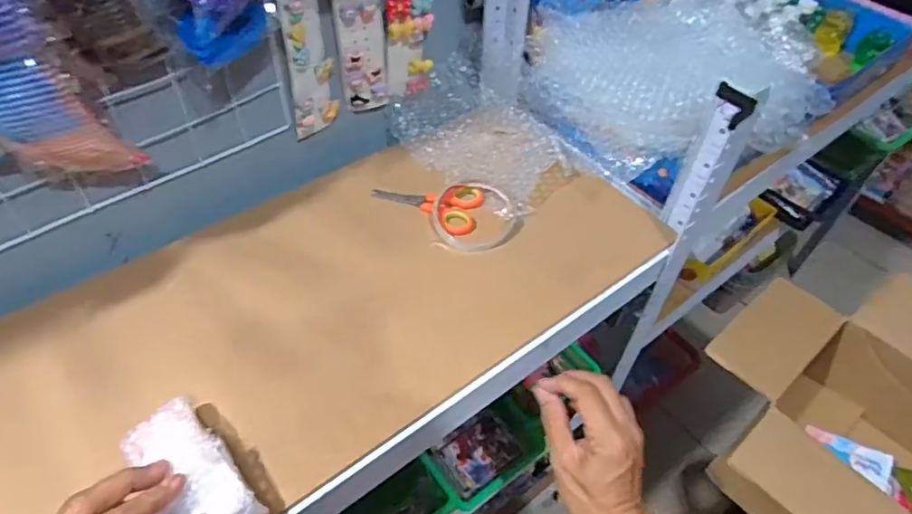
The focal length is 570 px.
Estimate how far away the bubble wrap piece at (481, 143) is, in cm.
63.5
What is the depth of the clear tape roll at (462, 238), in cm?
58.0
